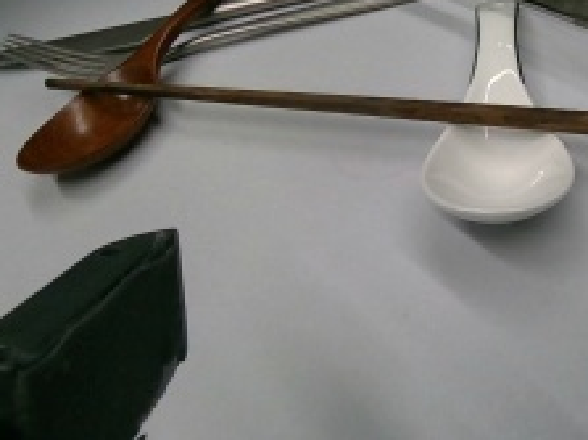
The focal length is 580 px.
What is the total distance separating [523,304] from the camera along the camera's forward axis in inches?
5.55

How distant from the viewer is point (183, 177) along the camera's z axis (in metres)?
0.217

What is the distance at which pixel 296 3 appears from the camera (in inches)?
10.80

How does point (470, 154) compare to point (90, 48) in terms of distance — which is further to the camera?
point (90, 48)

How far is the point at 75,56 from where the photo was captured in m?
0.293

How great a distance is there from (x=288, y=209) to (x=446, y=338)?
0.071m

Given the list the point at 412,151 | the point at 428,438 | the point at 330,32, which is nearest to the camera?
the point at 428,438

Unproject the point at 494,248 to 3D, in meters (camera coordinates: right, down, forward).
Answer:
(0.056, 0.008, 0.155)

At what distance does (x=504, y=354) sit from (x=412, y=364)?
23mm

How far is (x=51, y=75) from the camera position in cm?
30.0

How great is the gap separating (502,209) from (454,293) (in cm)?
2.6

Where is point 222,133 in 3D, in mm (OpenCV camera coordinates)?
(-26, -34, 228)

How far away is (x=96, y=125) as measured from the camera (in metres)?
0.239

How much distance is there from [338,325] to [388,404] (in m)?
0.027

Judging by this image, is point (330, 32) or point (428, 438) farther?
point (330, 32)

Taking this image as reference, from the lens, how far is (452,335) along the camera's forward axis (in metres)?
0.142

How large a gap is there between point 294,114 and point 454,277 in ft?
0.324

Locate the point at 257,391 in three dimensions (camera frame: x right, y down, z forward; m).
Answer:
(-0.009, 0.044, 0.152)

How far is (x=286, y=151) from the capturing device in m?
0.209

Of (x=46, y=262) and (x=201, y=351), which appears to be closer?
(x=201, y=351)

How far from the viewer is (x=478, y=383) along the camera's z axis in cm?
13.2

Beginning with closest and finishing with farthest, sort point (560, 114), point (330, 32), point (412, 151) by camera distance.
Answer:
1. point (560, 114)
2. point (412, 151)
3. point (330, 32)

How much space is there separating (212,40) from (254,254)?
131 mm
